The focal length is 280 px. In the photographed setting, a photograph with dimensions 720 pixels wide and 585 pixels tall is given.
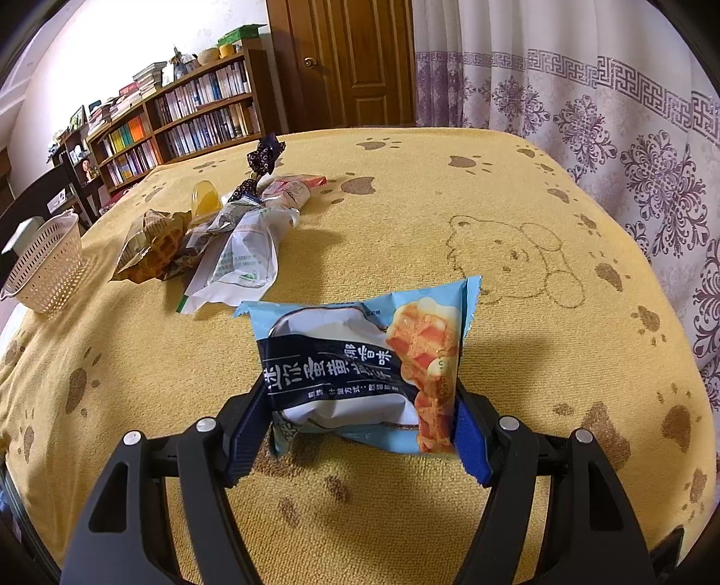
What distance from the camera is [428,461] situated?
0.102 metres

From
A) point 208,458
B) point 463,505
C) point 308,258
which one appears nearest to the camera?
point 208,458

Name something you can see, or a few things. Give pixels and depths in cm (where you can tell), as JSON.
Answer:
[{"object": "dark twisted wrapper", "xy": [263, 155], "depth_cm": 23.8}, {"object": "bookshelf", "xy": [180, 117], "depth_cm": 119.7}, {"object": "white packet", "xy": [243, 257], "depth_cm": 17.3}, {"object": "patterned curtain", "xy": [608, 113]}, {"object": "light blue waffle snack packet", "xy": [360, 360], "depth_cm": 9.3}, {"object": "yellow paw-print tablecloth", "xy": [450, 225], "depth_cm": 20.9}]

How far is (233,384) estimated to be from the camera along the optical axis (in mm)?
136

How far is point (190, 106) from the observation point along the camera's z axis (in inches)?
45.51

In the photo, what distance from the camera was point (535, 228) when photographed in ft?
0.658

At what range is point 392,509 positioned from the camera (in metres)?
0.089

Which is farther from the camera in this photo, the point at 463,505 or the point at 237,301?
the point at 237,301

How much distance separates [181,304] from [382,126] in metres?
1.621

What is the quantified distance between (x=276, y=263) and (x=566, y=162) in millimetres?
594

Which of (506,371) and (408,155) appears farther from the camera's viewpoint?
(408,155)

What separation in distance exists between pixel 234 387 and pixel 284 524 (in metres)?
0.078

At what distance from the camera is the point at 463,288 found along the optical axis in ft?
0.318

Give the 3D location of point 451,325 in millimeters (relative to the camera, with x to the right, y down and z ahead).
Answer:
(33, 10, 92)

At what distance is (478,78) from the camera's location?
649 mm

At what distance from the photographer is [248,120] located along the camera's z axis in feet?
4.060

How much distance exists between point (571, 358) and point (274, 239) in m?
0.202

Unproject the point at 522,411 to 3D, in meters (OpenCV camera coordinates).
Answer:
(0.080, 0.056, 0.109)
